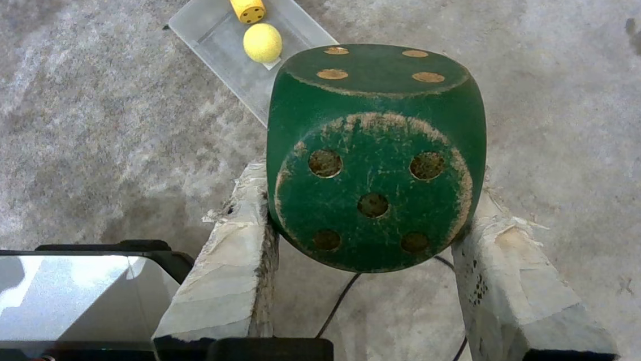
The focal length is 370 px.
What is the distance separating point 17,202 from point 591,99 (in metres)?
1.073

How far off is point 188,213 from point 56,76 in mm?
379

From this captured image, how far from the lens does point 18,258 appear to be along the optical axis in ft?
1.302

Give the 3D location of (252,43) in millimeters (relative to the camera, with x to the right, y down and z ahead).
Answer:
(-117, -233, 620)

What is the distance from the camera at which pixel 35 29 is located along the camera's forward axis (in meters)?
0.720

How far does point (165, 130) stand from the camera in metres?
0.676

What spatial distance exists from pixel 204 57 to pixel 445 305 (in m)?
0.614

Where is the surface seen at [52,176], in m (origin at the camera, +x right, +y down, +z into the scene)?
(-0.503, -0.008, 0.681)

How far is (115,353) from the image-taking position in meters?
0.376

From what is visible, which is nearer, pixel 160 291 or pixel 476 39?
pixel 160 291

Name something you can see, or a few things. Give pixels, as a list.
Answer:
- scuffed dark green die (376, 157)

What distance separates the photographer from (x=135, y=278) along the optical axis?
0.391 meters

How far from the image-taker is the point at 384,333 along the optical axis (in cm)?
60.6

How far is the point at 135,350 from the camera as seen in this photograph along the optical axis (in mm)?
375

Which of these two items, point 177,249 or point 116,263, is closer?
point 116,263

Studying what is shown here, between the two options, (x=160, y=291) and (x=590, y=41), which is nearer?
(x=160, y=291)

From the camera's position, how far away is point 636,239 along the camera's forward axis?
2.000ft

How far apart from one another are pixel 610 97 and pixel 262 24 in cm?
63.6
